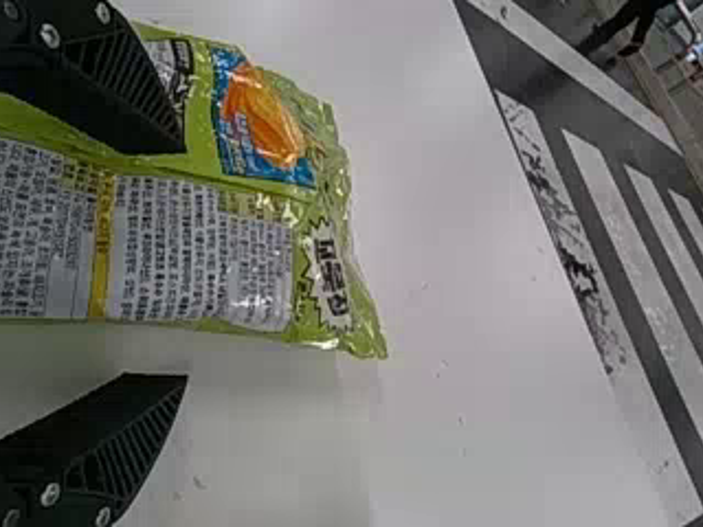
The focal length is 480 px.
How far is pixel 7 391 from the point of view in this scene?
16.3 centimetres

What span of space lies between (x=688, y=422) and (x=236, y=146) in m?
2.881

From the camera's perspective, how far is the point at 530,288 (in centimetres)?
41.3

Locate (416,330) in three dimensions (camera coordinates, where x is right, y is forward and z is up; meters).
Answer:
(0.041, 0.304, -0.043)

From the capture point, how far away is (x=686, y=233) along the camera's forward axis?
3970 mm

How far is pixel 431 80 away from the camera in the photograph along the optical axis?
47.9cm

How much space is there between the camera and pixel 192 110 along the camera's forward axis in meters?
0.206

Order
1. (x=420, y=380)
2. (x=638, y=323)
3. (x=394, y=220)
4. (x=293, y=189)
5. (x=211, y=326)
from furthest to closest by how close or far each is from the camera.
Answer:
(x=638, y=323) > (x=394, y=220) > (x=420, y=380) > (x=293, y=189) > (x=211, y=326)

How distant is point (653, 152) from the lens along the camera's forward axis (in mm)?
4604

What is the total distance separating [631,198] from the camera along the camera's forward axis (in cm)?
343.6

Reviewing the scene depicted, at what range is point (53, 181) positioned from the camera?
16.2 cm

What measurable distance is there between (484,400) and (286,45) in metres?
0.292

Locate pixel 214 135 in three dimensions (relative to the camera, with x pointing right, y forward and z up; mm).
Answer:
(-60, 208, 56)

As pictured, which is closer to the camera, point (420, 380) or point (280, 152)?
point (280, 152)

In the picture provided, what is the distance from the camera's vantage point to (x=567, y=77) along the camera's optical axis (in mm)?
3848

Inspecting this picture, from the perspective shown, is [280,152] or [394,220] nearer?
[280,152]

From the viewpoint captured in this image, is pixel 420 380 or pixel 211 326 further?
pixel 420 380

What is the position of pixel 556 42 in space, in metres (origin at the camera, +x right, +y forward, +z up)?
(1.786, 4.124, 1.925)

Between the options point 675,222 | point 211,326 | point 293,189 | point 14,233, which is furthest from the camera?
point 675,222

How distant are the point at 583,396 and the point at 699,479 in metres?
2.413

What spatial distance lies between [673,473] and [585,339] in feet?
7.073

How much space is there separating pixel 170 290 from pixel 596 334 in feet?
7.650

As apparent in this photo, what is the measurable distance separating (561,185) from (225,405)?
2818mm
